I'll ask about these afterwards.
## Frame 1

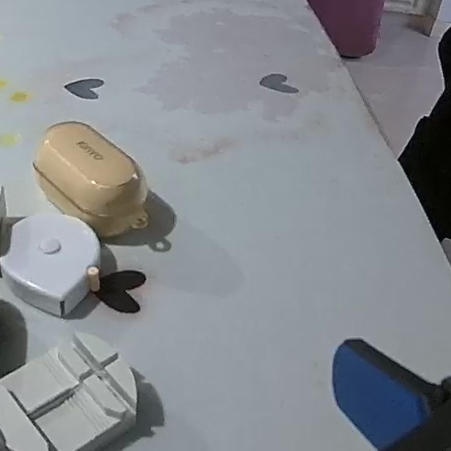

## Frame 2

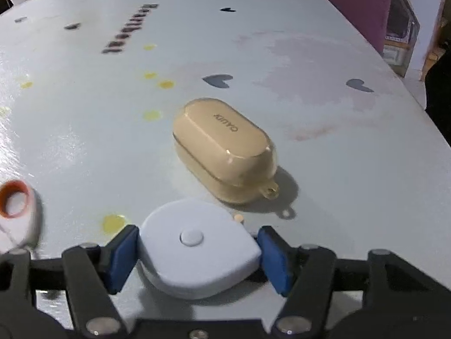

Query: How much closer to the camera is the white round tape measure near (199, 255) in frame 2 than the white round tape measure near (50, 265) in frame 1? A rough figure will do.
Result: 7 inches
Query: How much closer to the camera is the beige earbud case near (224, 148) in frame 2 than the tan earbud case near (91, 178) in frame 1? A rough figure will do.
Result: 6 inches
